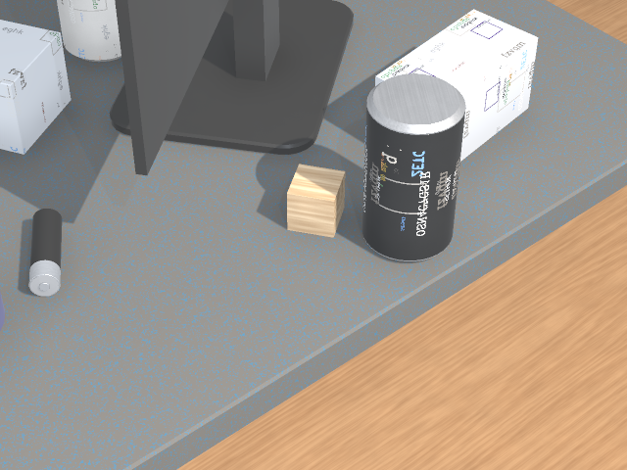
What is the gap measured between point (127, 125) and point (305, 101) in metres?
0.144

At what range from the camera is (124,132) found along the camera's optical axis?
1.005 meters

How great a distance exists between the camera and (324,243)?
0.914 meters

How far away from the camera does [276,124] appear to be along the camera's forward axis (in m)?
1.002

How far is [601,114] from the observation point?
3.381 ft

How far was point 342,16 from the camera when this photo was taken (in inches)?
44.11

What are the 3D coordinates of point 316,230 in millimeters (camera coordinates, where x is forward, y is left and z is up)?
(918, -2, 3)

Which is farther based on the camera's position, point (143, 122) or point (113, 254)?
point (113, 254)

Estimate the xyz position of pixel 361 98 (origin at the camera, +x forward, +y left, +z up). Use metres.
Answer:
(1.046, -0.039, 0.113)

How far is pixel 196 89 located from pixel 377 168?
0.800 ft

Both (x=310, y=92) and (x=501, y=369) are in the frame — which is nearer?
(x=310, y=92)

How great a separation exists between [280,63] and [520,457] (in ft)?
2.991

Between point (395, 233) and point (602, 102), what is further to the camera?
point (602, 102)

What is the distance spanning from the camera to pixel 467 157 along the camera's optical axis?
988mm

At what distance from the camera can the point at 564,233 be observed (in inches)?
84.07

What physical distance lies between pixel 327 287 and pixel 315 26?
1.036ft

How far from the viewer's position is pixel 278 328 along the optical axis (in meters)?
0.851
